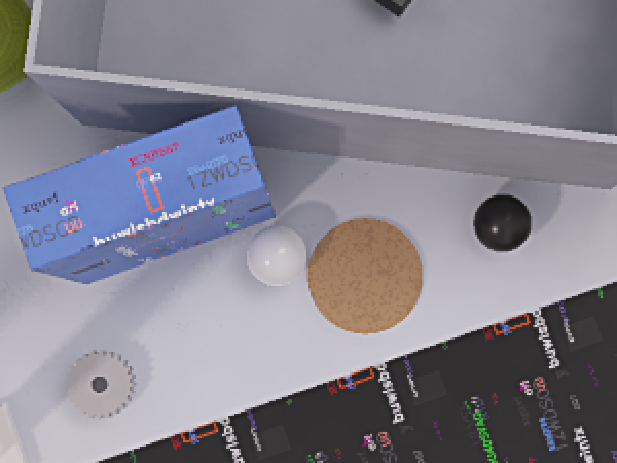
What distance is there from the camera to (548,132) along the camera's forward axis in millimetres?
891

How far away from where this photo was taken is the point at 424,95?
111.3cm

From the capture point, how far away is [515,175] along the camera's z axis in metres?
1.097

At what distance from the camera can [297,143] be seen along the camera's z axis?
1.065 m

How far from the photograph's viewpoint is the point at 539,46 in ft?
3.658

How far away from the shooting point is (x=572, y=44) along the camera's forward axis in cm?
111.5
